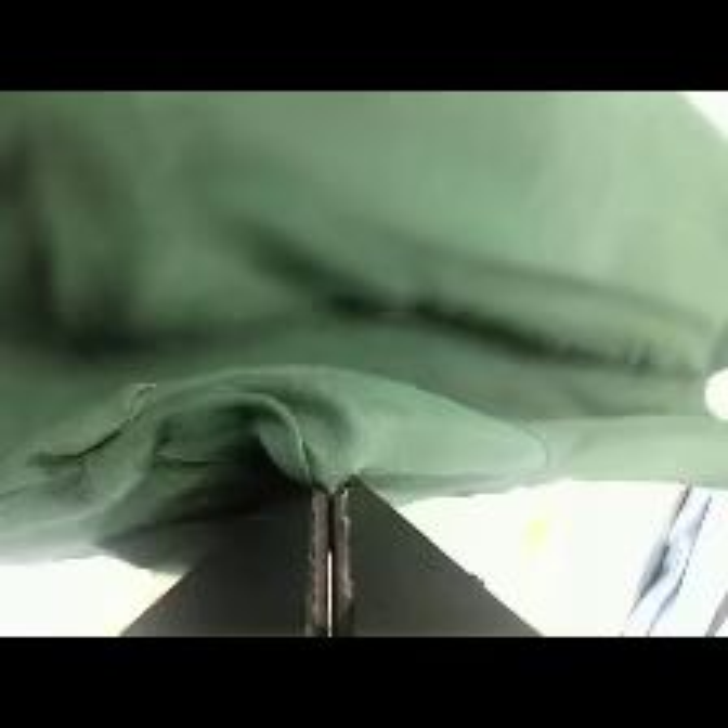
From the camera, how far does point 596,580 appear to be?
63.3 centimetres

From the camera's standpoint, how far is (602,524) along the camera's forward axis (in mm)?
599

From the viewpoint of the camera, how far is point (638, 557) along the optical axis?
26.99 inches

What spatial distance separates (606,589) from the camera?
658 millimetres

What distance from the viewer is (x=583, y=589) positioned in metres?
0.622
